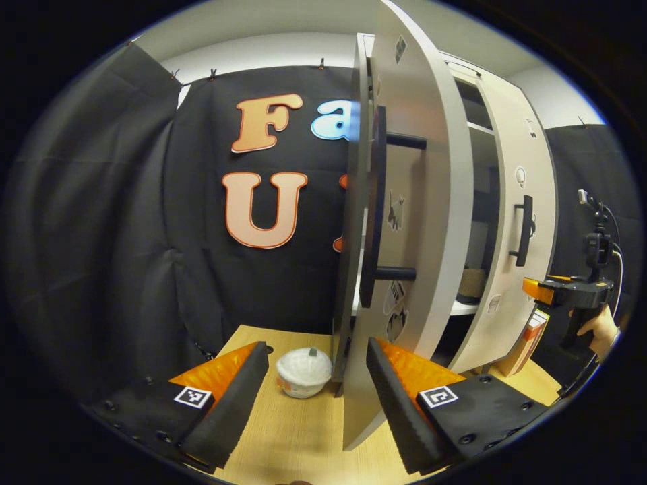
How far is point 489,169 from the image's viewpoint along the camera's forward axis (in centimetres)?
54.5

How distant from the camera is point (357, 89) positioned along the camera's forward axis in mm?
339

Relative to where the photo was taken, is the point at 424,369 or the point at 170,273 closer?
the point at 424,369

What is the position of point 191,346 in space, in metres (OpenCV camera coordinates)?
(-0.566, 0.510, 0.697)

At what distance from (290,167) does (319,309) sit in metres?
0.616

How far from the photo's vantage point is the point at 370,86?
1.042 feet

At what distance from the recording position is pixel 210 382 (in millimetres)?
75

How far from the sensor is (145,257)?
21.53 inches

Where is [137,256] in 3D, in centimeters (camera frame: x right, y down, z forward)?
(-61.9, 5.2, 51.5)

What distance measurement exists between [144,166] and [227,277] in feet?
1.940

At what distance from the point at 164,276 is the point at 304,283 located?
0.534 m

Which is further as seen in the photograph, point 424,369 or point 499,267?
point 499,267

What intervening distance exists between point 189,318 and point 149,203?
20.98 inches

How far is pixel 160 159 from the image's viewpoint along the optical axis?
1.883 feet

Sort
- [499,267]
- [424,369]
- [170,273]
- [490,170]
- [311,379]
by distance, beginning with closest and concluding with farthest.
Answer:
[424,369] → [499,267] → [311,379] → [490,170] → [170,273]

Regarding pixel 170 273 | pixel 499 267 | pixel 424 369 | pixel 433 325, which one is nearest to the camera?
pixel 424 369

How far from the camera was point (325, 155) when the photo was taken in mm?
696

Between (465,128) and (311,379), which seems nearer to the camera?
(465,128)

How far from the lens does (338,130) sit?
0.688 meters

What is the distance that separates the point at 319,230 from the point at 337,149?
0.333 metres

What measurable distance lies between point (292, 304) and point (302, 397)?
430mm

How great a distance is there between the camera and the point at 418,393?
65mm

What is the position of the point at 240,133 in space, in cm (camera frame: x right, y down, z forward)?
(-32.0, -48.2, 69.2)
